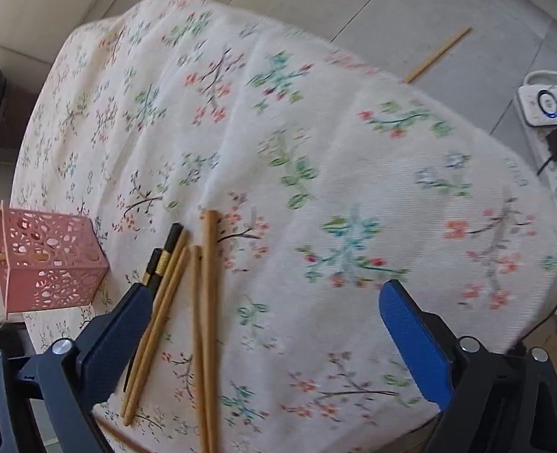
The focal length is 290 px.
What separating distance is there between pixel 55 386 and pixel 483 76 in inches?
20.67

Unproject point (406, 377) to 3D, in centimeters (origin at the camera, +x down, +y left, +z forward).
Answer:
(8.3, -6.9, 13.0)

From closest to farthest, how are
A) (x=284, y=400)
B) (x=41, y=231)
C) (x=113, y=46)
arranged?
1. (x=284, y=400)
2. (x=41, y=231)
3. (x=113, y=46)

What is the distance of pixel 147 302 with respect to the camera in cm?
10.3

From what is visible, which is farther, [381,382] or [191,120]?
[191,120]

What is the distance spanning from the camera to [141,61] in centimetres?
21.7

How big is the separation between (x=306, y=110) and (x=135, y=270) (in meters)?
0.179

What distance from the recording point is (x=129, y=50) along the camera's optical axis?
0.777 feet

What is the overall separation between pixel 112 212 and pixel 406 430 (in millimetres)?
281

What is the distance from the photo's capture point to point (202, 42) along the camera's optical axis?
7.53 inches

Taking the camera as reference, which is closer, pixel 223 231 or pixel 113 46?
pixel 223 231

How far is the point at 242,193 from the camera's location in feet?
0.566

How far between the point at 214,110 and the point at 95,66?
22.5 cm

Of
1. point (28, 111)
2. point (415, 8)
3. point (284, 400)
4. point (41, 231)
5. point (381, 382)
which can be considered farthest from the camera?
point (28, 111)

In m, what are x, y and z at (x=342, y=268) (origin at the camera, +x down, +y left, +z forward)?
(0.022, -0.033, 0.147)

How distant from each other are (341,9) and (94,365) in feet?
1.880

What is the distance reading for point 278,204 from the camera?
163mm

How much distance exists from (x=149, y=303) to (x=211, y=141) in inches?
4.60

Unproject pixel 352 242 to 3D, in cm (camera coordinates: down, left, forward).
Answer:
(0.8, -3.8, 14.5)

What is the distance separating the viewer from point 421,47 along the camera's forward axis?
0.351 m

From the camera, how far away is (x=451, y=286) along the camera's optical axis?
122 mm

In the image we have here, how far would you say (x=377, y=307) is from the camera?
0.139m
